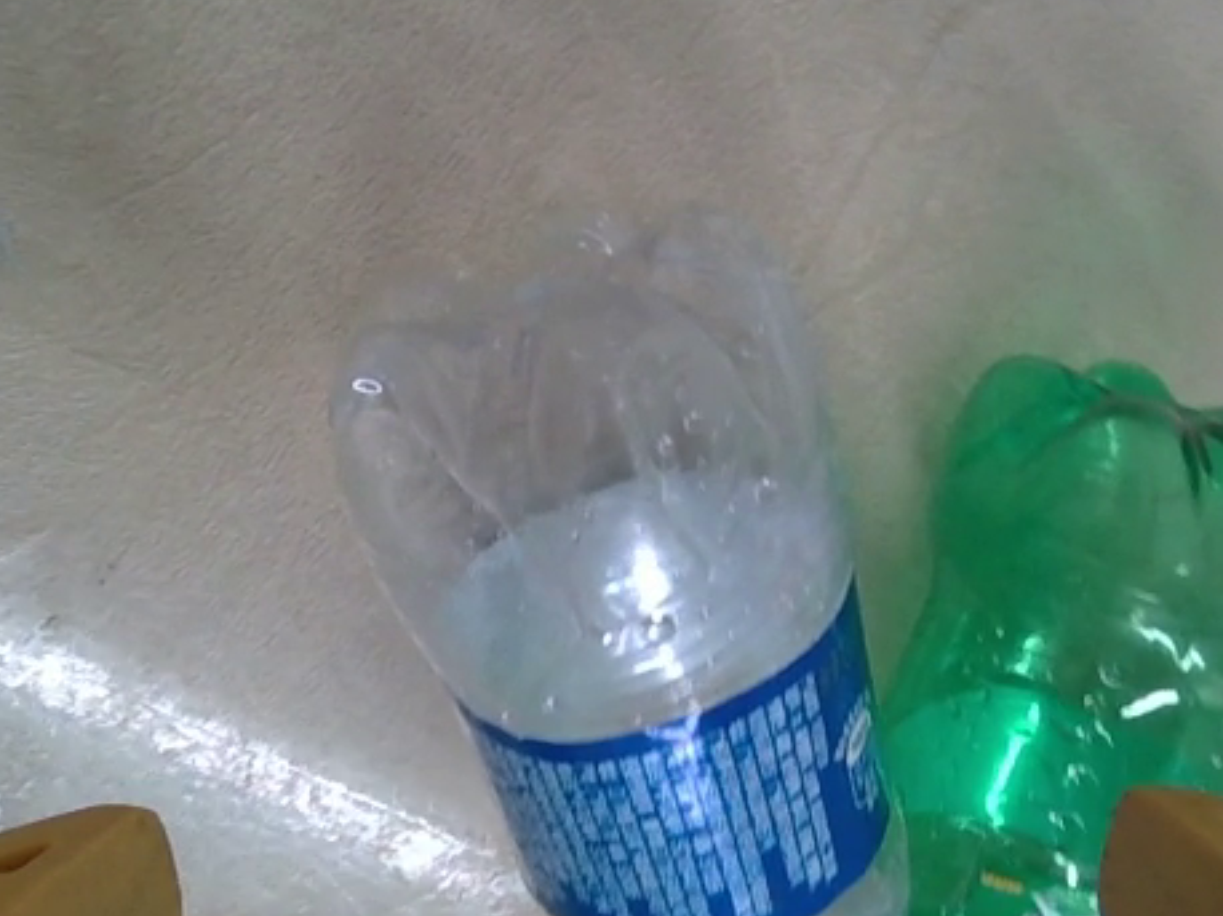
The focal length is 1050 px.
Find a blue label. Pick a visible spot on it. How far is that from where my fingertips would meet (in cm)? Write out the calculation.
Where the fingertips would meet: at (628, 843), depth ≈ 9.4 cm
Blue label: at (679, 842), depth ≈ 12.4 cm
Forward = object depth − fingertip depth = 12.4 − 9.4 = 3.0 cm
Right of the fingertips ≈ 0.6 cm
Down from the fingertips ≈ 1.1 cm
Total distance = √(forward² + right² + down²) = √(3.0² + 0.6² + 1.1²) = 3.3 cm
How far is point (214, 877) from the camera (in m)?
0.168
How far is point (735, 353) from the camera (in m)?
0.111
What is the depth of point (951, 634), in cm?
16.7
